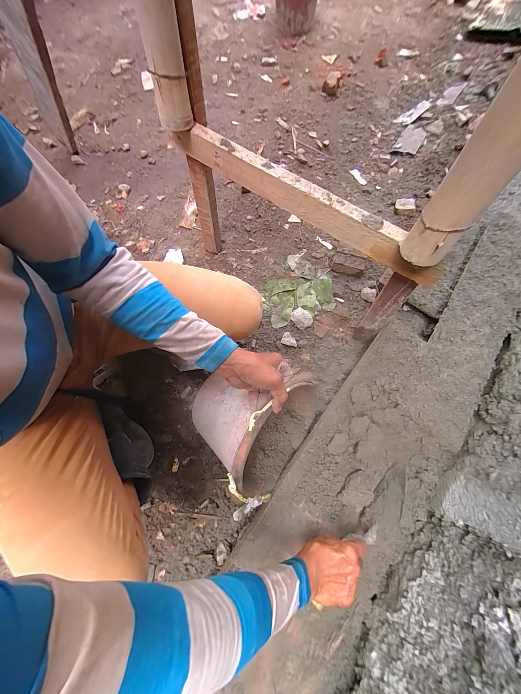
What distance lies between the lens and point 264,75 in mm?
1177

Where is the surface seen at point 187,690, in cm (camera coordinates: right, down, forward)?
(-6.5, 30.7, 20.9)

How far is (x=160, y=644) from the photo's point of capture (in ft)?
0.67

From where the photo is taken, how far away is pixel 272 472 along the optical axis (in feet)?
1.74

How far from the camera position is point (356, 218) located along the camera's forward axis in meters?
0.41

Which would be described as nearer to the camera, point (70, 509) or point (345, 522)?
point (70, 509)

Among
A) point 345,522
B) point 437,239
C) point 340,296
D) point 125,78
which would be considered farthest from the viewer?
point 125,78

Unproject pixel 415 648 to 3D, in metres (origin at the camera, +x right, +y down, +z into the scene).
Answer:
(0.263, 0.513, 0.398)

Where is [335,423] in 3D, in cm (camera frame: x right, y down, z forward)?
(16.7, 16.9, 52.0)

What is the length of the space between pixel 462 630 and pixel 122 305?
70.8 centimetres

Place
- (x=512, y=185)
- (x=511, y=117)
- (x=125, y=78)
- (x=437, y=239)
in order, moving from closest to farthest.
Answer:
(x=511, y=117) < (x=437, y=239) < (x=512, y=185) < (x=125, y=78)

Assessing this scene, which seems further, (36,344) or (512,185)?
(512,185)

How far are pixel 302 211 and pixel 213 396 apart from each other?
405 mm

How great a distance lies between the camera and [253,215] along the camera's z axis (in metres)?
0.86

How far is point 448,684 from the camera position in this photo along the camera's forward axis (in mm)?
337

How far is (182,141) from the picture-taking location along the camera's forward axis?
0.50 m

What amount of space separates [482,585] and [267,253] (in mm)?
877

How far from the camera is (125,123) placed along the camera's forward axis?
3.412 ft

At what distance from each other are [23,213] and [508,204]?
1275 millimetres

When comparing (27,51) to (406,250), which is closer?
(406,250)

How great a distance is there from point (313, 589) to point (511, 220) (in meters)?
1.07

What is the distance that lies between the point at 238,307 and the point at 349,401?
12.83 inches

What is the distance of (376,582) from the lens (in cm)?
50.7
